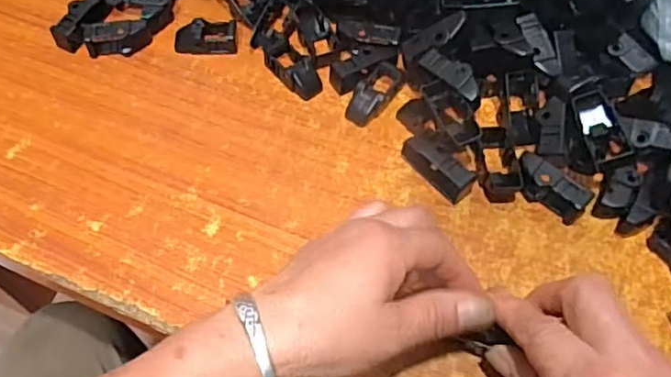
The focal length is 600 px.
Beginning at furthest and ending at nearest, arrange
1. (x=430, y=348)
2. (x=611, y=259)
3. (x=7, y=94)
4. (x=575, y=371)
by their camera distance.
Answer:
(x=7, y=94) > (x=611, y=259) > (x=430, y=348) > (x=575, y=371)

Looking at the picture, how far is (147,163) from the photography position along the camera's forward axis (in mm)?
415

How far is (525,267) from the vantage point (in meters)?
0.391

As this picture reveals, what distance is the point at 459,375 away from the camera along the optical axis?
0.354m

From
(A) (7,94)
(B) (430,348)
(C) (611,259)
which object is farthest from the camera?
(A) (7,94)

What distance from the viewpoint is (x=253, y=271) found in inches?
14.91

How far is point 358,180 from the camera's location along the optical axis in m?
0.416

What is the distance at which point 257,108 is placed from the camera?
0.443 metres

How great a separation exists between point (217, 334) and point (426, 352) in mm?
132

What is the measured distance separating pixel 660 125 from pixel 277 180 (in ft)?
0.802

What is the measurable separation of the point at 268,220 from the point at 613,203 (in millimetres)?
217

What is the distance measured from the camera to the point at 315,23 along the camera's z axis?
1.584 feet

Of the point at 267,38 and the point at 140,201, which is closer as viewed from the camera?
the point at 140,201

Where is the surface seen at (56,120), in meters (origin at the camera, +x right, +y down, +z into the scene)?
(-0.209, -0.051, 0.430)

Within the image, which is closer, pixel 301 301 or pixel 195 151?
pixel 301 301

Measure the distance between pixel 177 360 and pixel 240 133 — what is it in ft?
0.650

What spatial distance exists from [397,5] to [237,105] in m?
0.153

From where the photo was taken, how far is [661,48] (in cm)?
44.0

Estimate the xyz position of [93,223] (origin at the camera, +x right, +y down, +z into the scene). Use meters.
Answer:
(-0.161, 0.023, 0.387)

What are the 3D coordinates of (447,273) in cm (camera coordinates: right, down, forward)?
(6.0, 4.7, 34.6)

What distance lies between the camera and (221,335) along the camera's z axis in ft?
0.919

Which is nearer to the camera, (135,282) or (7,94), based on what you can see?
(135,282)

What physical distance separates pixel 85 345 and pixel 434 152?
0.308 metres
